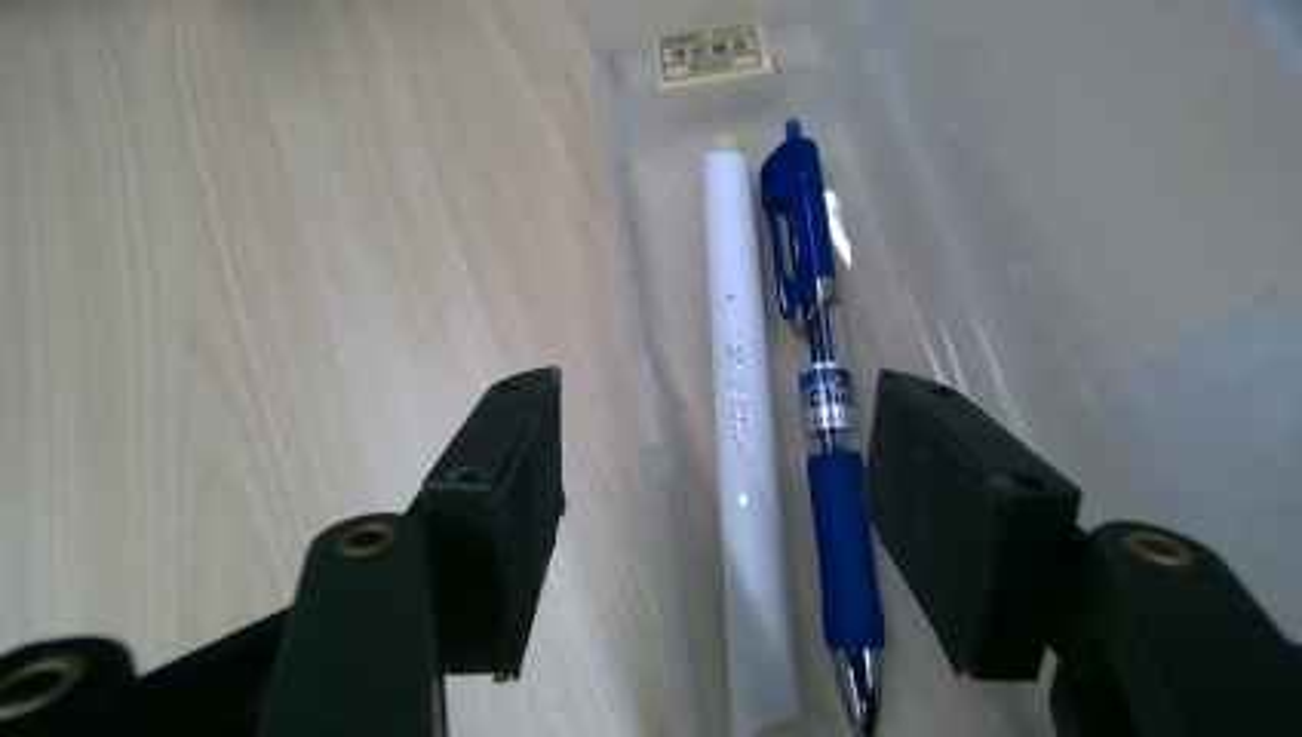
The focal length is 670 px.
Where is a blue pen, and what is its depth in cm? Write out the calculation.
Location: (824, 400)
Edges: (807, 430), (855, 423)
Span in the image = √((855 - 807)² + (430 - 423)²) = 49 px
Physical span ≈ 1.0 cm
Depth = focal length × physical span / span in the image = 670 × 1.0 / 49 = 13.7 cm
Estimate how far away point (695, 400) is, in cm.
16.2
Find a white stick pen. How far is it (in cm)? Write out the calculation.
Location: (738, 382)
Edges: (718, 435), (773, 432)
Span in the image = √((773 - 718)² + (435 - 432)²) = 55 px
Physical span ≈ 1.2 cm
Depth = focal length × physical span / span in the image = 670 × 1.2 / 55 = 14.6 cm
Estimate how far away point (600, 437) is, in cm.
16.1
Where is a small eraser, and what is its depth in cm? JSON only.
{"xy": [726, 145], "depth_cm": 17.7}
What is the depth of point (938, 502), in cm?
7.9
